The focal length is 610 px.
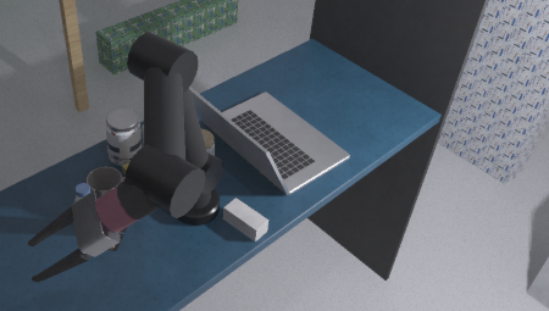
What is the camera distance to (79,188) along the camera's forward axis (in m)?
1.29

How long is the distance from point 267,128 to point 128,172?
781 mm

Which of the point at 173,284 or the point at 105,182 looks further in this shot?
the point at 105,182

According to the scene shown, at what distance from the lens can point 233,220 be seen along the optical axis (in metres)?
1.41

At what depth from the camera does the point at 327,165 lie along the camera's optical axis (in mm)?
1593

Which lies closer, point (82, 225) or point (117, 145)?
point (82, 225)

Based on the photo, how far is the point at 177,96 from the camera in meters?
1.01

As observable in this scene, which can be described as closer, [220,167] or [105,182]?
[220,167]

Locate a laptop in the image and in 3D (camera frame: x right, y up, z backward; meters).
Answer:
[278, 134], at (0.011, 0.057, -1.661)

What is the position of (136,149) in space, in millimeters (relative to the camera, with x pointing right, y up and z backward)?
(-347, 15, -1513)

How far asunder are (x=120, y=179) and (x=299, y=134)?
1.675ft

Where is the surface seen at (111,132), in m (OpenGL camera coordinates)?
(-0.396, 0.056, -1.462)

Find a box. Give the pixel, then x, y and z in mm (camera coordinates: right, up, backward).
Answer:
(245, 220), at (-66, -147, -1392)

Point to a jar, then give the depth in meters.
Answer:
(122, 135), 1.461 meters

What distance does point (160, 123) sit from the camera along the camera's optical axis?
3.174 ft

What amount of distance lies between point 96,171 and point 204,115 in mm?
316

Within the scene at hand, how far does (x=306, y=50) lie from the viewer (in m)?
2.00

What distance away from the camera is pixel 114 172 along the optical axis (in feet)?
4.68

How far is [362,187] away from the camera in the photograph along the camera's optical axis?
7.281 feet

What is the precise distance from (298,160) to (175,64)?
0.64m
